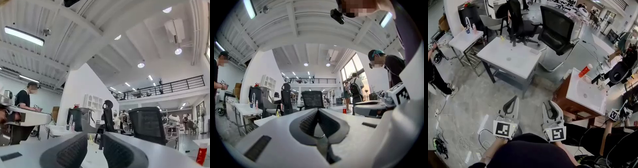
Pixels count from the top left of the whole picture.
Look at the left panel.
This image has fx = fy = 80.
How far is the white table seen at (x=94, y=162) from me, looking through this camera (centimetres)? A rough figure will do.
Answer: 42 cm, roughly.
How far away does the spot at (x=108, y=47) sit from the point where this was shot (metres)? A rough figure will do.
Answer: Close to 5.31 m.
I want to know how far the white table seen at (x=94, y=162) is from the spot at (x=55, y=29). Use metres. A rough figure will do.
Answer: Roughly 2.46 m.
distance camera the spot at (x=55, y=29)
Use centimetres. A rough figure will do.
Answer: Close to 144 cm.
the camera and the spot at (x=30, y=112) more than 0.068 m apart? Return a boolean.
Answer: true
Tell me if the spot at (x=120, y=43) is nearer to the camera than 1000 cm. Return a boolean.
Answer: true
